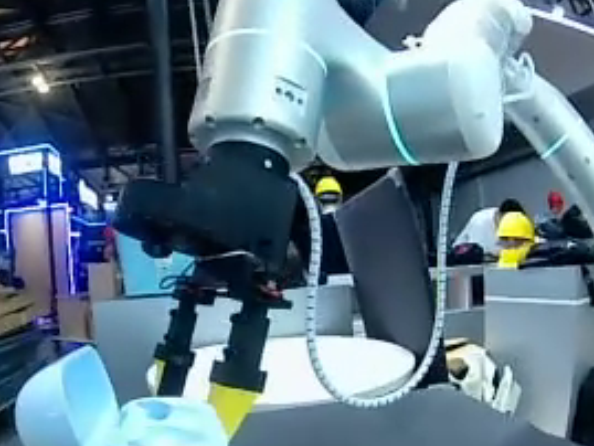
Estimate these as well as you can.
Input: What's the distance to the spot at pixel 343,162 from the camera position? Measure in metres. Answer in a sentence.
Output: Seen from the camera, the spot at pixel 343,162 lies at a depth of 0.409 m.
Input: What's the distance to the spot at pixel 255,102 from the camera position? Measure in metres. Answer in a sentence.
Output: Seen from the camera, the spot at pixel 255,102 lies at a depth of 0.307 m.
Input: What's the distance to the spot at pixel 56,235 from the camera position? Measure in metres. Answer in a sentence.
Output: Seen from the camera, the spot at pixel 56,235 lies at a depth of 4.995 m.
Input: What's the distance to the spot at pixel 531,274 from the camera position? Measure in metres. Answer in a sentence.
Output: Seen from the camera, the spot at pixel 531,274 lies at a depth of 2.039 m.
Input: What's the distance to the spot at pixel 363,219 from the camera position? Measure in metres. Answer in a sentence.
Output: Seen from the camera, the spot at pixel 363,219 lies at a depth of 1.374 m.
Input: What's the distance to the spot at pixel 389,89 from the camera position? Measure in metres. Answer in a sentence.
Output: Seen from the camera, the spot at pixel 389,89 lies at a depth of 0.351 m.
